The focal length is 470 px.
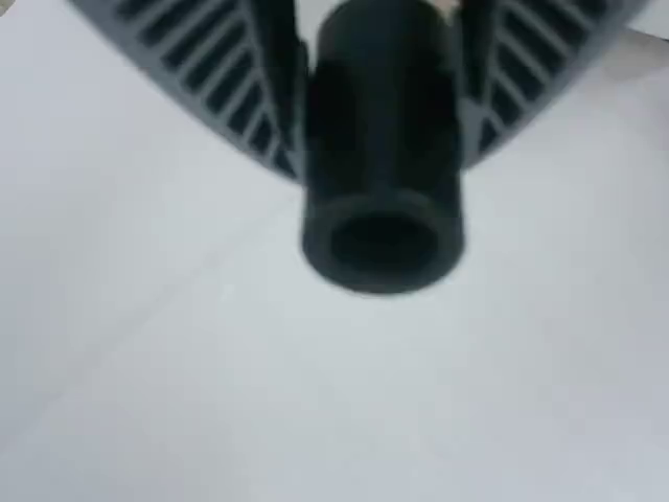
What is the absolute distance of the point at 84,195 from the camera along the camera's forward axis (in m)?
0.23

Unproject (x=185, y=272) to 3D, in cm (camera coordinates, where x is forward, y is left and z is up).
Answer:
(24.6, 7.4, -1.5)

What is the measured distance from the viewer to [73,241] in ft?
0.78

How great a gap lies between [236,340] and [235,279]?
0.113ft

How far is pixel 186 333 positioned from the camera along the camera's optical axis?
25.4 centimetres

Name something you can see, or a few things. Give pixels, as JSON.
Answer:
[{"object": "sleeve", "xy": [382, 231]}]

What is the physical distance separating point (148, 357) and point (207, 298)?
4.6 centimetres

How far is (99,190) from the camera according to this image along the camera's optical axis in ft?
0.76

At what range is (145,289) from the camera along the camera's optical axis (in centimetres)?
24.7

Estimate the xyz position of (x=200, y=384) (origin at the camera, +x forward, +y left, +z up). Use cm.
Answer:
(26.2, 7.1, -7.7)

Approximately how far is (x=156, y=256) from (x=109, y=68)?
0.09 meters

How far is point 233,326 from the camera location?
254 millimetres

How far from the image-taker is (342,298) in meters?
0.25

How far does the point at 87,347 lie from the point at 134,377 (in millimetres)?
29

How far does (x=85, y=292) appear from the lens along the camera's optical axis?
24.5 centimetres
